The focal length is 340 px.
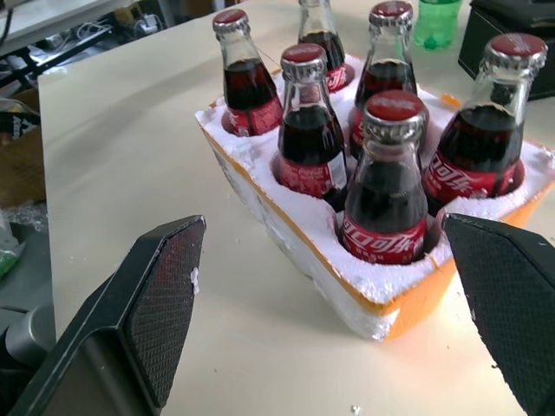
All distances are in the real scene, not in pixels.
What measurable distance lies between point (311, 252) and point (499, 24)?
0.370 meters

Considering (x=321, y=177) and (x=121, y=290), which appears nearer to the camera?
(x=121, y=290)

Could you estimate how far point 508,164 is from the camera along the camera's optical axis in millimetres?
203

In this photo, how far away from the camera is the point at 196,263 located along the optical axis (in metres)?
0.093

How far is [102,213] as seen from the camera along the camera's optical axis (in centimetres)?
40.0

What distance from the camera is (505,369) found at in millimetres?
74

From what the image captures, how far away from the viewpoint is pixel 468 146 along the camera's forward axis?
0.203m

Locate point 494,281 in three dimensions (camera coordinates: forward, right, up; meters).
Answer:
(0.078, 0.051, -0.017)

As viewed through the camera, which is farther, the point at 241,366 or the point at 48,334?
the point at 48,334

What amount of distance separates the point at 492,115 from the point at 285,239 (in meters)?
0.163

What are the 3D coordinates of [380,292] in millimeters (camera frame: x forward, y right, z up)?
(181, 56, -45)

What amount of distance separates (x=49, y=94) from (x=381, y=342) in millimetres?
707

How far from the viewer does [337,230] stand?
224mm

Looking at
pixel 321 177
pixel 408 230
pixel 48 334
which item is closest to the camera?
pixel 408 230

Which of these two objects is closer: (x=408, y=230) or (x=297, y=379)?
(x=408, y=230)

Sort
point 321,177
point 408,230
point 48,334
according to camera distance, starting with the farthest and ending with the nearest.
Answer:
point 48,334, point 321,177, point 408,230

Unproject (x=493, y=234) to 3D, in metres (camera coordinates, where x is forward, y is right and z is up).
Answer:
(0.079, 0.051, -0.006)

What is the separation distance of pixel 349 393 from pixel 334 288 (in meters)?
0.075

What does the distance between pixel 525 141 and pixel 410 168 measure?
122 millimetres

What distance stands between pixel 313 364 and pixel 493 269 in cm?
20.2

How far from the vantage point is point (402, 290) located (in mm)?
179

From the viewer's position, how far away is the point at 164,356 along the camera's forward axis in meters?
0.069

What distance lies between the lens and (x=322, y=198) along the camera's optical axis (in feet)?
0.822
